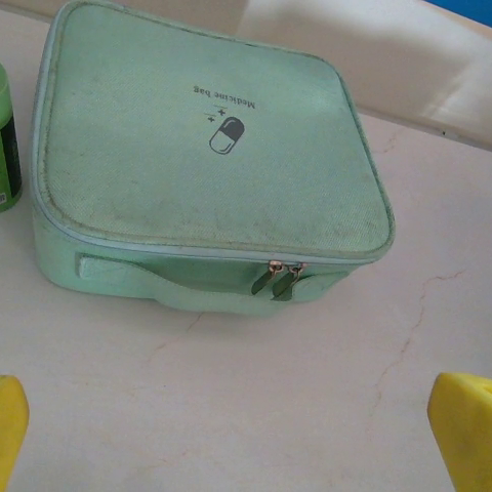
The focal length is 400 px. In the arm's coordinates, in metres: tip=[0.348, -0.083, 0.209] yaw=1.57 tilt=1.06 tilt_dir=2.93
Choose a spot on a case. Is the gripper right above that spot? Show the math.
Case: at (204, 173)
Where the gripper would land: (120, 462)
Gap right in the picture ≈ 0.023 m
Gap up in the picture ≈ 0.165 m
Picture right, in the arm's axes = (cos(yaw), sin(yaw)) = (cos(1.57), sin(1.57)) = (0.001, 1.000)
Picture up, in the arm's axes = (-sin(yaw), cos(yaw)) = (-1.000, 0.001)
Move = gap right * picture right + gap up * picture up = 0.023 * (0.001, 1.000) + 0.165 * (-1.000, 0.001) = (-0.165, 0.023) m
Goal = tip + move = (0.348, -0.083) + (-0.165, 0.023) = (0.183, -0.060) m
Distance to move = sqrt((-0.165)^2 + 0.023^2) = 0.167 m
Lined up (within 0.02 m)? 0.167 >= 0.02, so no
